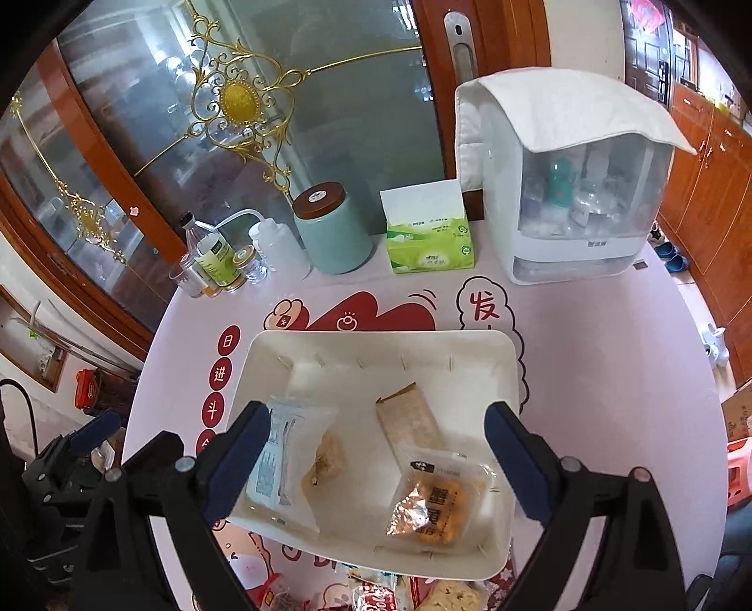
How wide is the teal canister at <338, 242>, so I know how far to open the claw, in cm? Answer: roughly 9.9 cm
